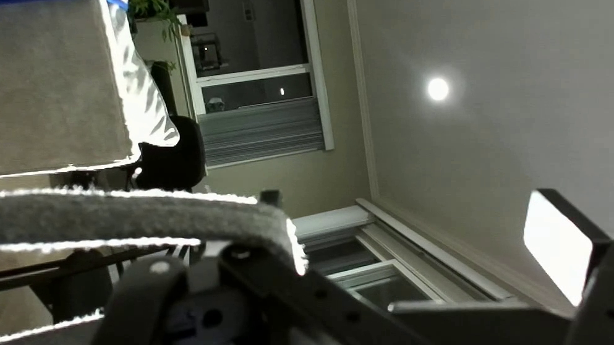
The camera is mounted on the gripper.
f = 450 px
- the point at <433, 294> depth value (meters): 2.60
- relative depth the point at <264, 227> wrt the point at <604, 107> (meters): -1.60
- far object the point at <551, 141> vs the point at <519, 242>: point at <519, 242>
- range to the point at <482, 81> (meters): 2.40
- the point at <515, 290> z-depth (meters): 2.32
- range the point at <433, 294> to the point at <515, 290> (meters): 0.46
